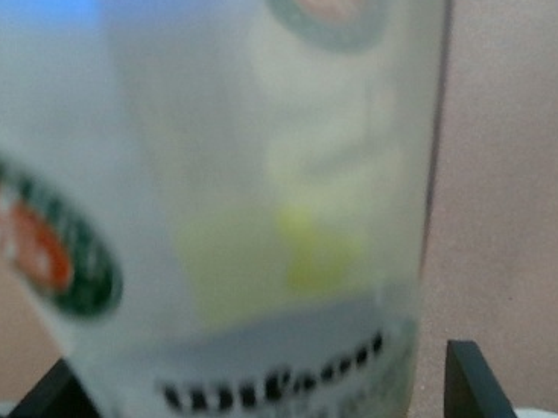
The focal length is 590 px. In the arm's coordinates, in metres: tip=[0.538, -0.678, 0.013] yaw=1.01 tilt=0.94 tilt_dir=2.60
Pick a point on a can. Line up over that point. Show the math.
Can: pixel (251, 166)
Where the gripper would land: (279, 379)
Offset right in the image ≈ 0.006 m, after correcting for the viewing angle (in raw pixels, the point is left of the landing spot)
Offset up in the image ≈ -0.019 m, after correcting for the viewing angle (in raw pixels, the point is above the landing spot)
Image right, in the arm's axes = (cos(yaw), sin(yaw)) = (cos(1.01), sin(1.01)) = (0.532, 0.847)
Image up, in the arm's axes = (-sin(yaw), cos(yaw)) = (-0.847, 0.532)
Move = offset right · image right + offset up · image up = 0.006 · (0.532, 0.847) + (-0.019) · (-0.847, 0.532) = (0.019, -0.005) m
New position = tip + move = (0.538, -0.678) + (0.019, -0.005) = (0.557, -0.683) m
Length of the move = √(0.019² + (-0.005)²) = 0.01965 m
Lined up to begin with (within 0.02 m)? 0.01965 < 0.02, so yes
